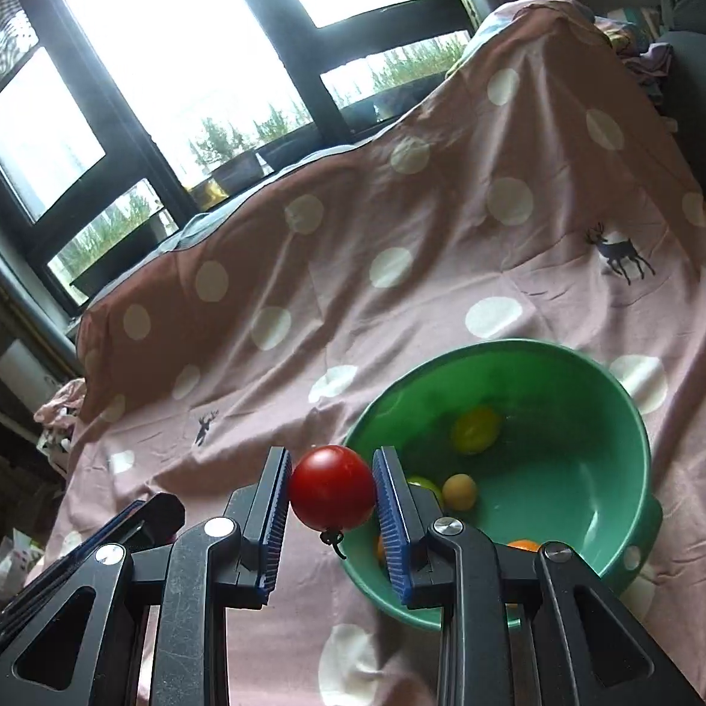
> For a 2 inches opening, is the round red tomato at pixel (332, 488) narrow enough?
Yes.
